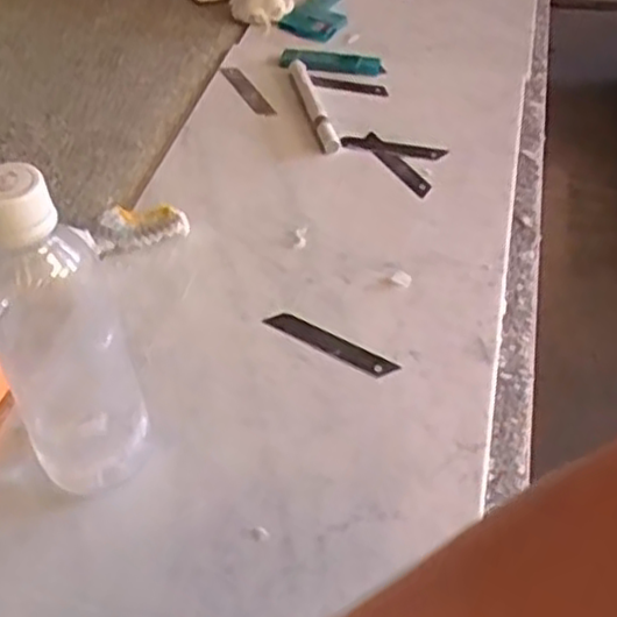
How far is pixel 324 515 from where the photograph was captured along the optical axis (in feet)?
1.511

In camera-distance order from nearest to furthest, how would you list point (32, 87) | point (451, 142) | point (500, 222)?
point (500, 222), point (451, 142), point (32, 87)

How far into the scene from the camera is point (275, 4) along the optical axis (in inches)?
34.77

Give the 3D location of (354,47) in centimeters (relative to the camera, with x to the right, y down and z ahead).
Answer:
(4.8, -27.3, 86.0)

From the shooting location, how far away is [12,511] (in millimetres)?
467

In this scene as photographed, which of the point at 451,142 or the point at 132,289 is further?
the point at 451,142

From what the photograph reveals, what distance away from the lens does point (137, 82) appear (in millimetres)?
828

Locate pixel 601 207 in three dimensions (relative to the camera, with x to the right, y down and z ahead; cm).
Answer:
(63.1, -21.7, 175.4)

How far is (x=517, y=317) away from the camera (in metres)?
0.587

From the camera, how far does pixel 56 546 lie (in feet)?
1.470

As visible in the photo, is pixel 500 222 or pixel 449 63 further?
pixel 449 63

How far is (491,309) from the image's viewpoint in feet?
1.921

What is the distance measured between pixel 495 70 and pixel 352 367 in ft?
1.354

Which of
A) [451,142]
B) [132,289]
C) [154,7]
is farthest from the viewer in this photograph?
[154,7]

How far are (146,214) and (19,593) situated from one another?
0.313 meters

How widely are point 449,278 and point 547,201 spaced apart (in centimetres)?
119.4

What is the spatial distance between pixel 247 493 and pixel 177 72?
1.663ft

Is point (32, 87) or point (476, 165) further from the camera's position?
point (32, 87)

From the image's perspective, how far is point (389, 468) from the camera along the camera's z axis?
484mm

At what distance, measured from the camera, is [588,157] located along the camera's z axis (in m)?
1.877

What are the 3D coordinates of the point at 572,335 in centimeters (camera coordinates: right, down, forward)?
(54.0, 5.6, 166.1)

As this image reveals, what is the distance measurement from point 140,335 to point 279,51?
410 millimetres

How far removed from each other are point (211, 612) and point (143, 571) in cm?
4.4
